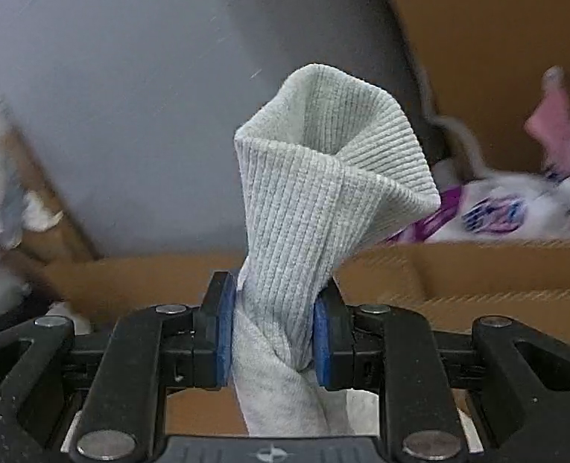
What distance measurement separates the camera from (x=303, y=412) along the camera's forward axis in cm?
11.8

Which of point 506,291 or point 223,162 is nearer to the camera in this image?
point 506,291

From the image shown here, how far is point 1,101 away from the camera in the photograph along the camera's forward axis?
74.4 centimetres

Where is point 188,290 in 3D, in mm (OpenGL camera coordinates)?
(-118, -74, -677)

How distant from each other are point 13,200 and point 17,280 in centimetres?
17.2

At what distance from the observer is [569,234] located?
393mm

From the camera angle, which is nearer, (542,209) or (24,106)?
(542,209)

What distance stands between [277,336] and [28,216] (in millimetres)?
781

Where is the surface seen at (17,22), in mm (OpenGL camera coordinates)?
(-342, 255, -610)

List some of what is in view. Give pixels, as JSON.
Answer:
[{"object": "ribbed cuff", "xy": [333, 155]}]

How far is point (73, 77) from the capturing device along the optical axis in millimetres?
623

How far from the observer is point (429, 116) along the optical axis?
2.133ft

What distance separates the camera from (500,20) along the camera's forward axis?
0.563 meters

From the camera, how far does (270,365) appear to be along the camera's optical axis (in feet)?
0.385

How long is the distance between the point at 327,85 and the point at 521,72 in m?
0.565

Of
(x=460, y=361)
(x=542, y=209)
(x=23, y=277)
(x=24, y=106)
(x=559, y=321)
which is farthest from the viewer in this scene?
(x=23, y=277)

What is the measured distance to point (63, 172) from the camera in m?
0.763

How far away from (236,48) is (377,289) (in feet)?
0.838
